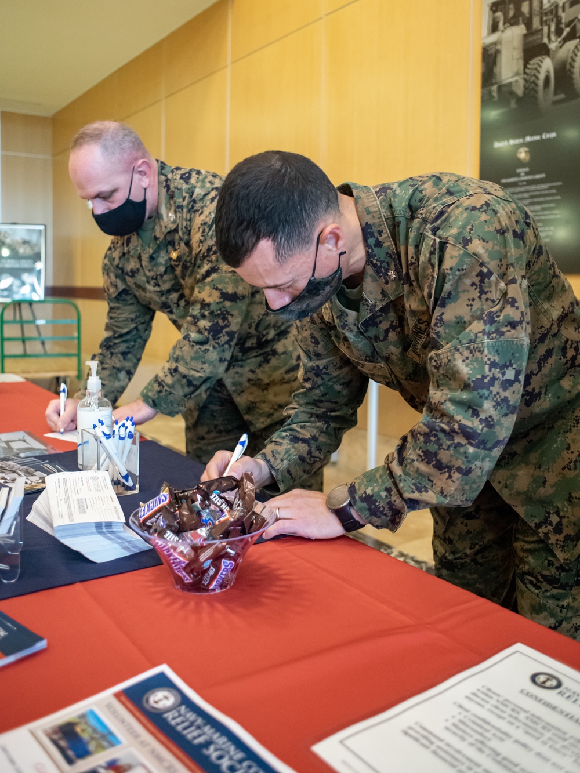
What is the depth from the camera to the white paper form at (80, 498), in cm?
103.3
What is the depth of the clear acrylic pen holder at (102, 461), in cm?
128.0
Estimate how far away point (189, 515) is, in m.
0.881
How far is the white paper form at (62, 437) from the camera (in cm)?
172.7
